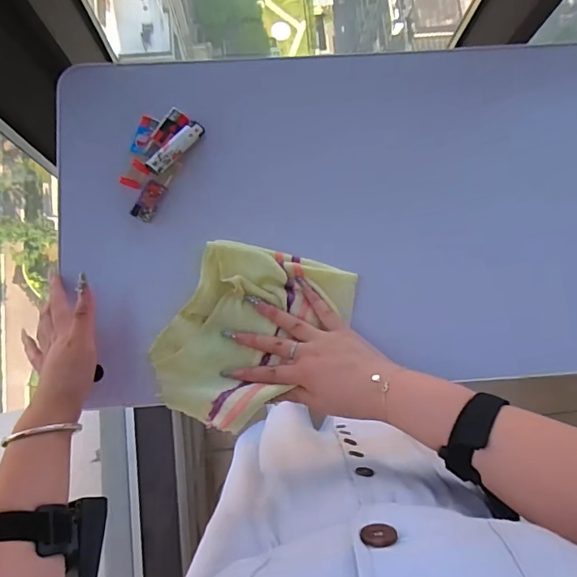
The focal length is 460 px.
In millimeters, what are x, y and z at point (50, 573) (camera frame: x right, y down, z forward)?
(-173, 207, 331)

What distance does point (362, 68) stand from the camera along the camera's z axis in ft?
2.797

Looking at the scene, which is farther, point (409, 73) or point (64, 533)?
point (409, 73)

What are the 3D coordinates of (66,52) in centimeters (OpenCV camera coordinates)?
(-28.6, -30.4, 58.7)

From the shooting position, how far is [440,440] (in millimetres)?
379

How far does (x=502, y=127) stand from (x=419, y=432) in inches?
26.35

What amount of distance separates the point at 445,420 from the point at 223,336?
236mm

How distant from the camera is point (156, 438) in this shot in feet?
3.482

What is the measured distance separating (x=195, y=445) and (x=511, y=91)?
100.0 centimetres

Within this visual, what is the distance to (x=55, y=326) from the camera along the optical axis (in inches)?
18.16

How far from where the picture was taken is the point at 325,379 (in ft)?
1.457

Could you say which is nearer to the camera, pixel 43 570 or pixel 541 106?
pixel 43 570

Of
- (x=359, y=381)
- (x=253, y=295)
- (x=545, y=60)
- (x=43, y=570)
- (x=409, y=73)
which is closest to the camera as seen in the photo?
(x=43, y=570)

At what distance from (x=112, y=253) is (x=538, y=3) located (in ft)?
2.603

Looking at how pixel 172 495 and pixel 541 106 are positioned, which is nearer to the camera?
pixel 541 106

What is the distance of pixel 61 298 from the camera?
47.2 cm

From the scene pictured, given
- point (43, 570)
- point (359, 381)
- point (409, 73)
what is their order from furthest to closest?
point (409, 73) → point (359, 381) → point (43, 570)

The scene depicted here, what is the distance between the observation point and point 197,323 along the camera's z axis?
48.7 cm

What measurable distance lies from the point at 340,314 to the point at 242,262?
4.71 inches

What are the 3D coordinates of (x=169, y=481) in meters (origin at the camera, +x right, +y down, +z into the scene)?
(-0.277, 0.449, 1.060)

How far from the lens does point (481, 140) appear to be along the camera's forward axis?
34.04 inches

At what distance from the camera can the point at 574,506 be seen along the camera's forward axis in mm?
294
